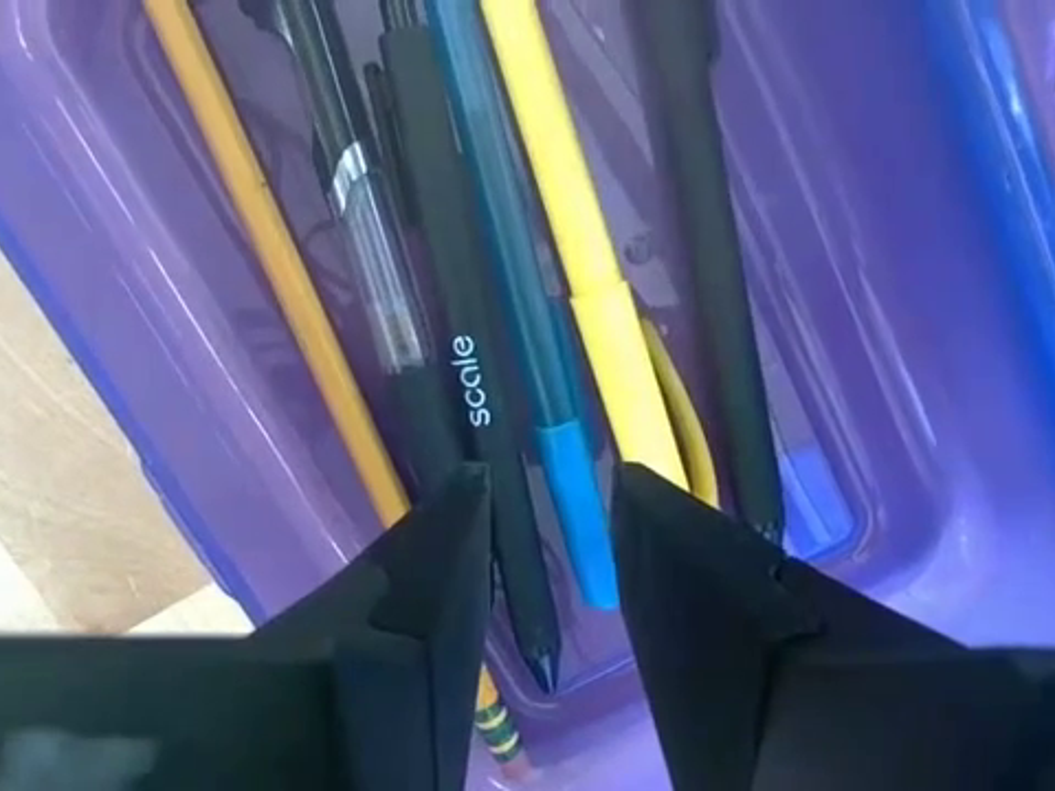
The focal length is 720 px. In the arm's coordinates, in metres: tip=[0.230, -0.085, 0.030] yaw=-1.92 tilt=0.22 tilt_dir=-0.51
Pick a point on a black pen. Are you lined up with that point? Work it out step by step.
Black pen: pixel (436, 376)
Going straight down, the gripper lands at: (524, 461)
Error right in the picture ~ -0.017 m
Error up in the picture ~ 0.017 m
Picture right, in the arm's axes = (cos(yaw), sin(yaw)) = (cos(-1.92), sin(-1.92)) = (-0.342, -0.940)
Picture up, in the arm's axes = (-sin(yaw), cos(yaw)) = (0.940, -0.342)
Move = error right * picture right + error up * picture up = -0.017 * (-0.342, -0.940) + 0.017 * (0.940, -0.342) = (0.022, 0.010) m
New position = tip + move = (0.230, -0.085) + (0.022, 0.010) = (0.252, -0.075) m
Length of the move = sqrt(0.022**2 + 0.010**2) = 0.024 m
Lined up (within 0.02 m)? 0.024 >= 0.02, so no
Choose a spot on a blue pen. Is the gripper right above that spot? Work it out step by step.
Blue pen: pixel (535, 376)
Going straight down, the gripper lands at: (524, 461)
Error right in the picture ~ 0.002 m
Error up in the picture ~ 0.018 m
Picture right, in the arm's axes = (cos(yaw), sin(yaw)) = (cos(-1.92), sin(-1.92)) = (-0.342, -0.940)
Picture up, in the arm's axes = (-sin(yaw), cos(yaw)) = (0.940, -0.342)
Move = error right * picture right + error up * picture up = 0.002 * (-0.342, -0.940) + 0.018 * (0.940, -0.342) = (0.016, -0.008) m
New position = tip + move = (0.230, -0.085) + (0.016, -0.008) = (0.246, -0.093) m
Length of the move = sqrt(0.016**2 + (-0.008)**2) = 0.018 m
Lined up (within 0.02 m)? 0.018 < 0.02, so yes
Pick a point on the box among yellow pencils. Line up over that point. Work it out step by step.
Box among yellow pencils: pixel (919, 418)
Going straight down, the gripper lands at: (524, 461)
Error right in the picture ~ 0.088 m
Error up in the picture ~ 0.007 m
Picture right, in the arm's axes = (cos(yaw), sin(yaw)) = (cos(-1.92), sin(-1.92)) = (-0.342, -0.940)
Picture up, in the arm's axes = (-sin(yaw), cos(yaw)) = (0.940, -0.342)
Move = error right * picture right + error up * picture up = 0.088 * (-0.342, -0.940) + 0.007 * (0.940, -0.342) = (-0.024, -0.085) m
New position = tip + move = (0.230, -0.085) + (-0.024, -0.085) = (0.206, -0.170) m
Length of the move = sqrt((-0.024)**2 + (-0.085)**2) = 0.088 m
Lined up before moving (within 0.02 m)? 0.088 >= 0.02, so no
